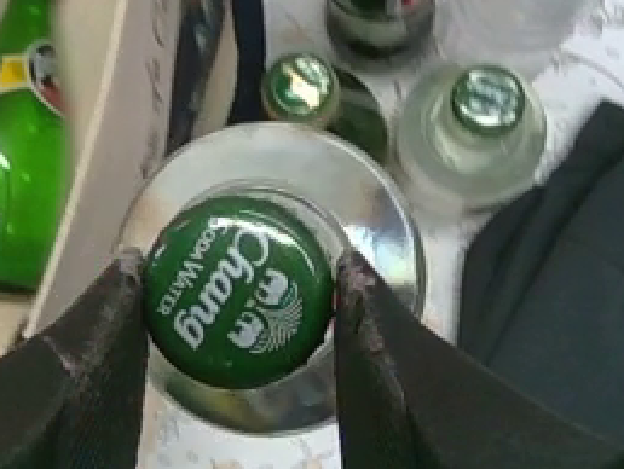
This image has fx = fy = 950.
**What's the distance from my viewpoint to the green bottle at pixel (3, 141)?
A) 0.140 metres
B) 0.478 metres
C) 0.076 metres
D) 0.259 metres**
B

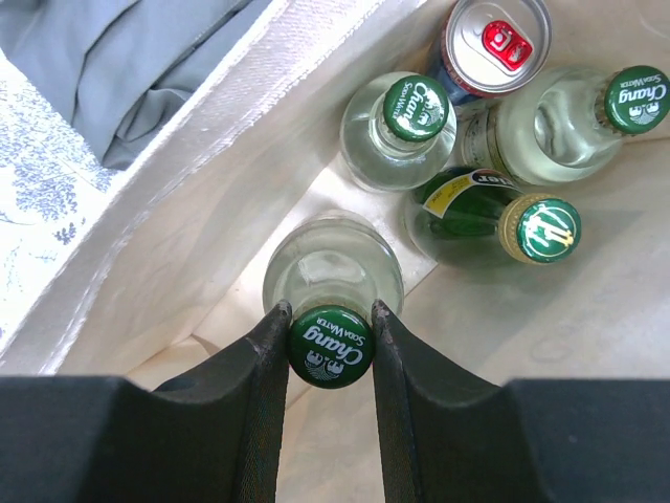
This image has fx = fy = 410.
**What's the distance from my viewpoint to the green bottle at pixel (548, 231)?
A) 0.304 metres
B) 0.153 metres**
B

